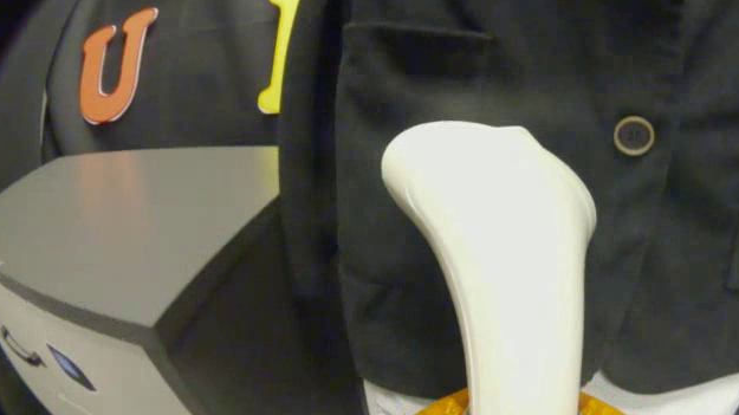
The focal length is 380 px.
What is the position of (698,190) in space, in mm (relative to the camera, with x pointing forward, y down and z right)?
(154, -16, 179)

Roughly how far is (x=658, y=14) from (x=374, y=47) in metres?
0.155

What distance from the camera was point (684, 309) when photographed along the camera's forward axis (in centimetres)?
16.5

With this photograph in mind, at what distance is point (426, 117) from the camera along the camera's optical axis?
7.20 inches

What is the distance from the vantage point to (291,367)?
0.835ft

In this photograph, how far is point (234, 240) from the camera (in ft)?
0.664

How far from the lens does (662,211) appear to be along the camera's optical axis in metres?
0.164

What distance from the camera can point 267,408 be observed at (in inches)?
8.20

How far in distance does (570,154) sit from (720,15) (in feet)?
0.489

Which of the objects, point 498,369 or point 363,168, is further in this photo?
point 363,168

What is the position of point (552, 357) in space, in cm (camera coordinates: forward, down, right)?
(9.6, 5.2, 5.2)

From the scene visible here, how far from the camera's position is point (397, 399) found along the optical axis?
0.230 m

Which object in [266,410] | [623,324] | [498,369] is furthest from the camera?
[266,410]

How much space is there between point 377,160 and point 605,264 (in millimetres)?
139

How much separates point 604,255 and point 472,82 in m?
0.128

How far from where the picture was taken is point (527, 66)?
167 mm

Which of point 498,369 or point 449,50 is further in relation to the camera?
point 449,50

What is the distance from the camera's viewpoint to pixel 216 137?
0.736 metres

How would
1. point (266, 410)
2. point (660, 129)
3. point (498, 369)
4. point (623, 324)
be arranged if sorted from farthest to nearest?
point (266, 410), point (623, 324), point (660, 129), point (498, 369)

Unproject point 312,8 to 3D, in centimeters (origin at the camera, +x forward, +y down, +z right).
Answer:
(22.2, -14.9, -5.5)

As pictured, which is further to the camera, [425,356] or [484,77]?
[425,356]

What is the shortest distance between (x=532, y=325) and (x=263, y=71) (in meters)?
0.716

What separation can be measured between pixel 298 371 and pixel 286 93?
221 mm
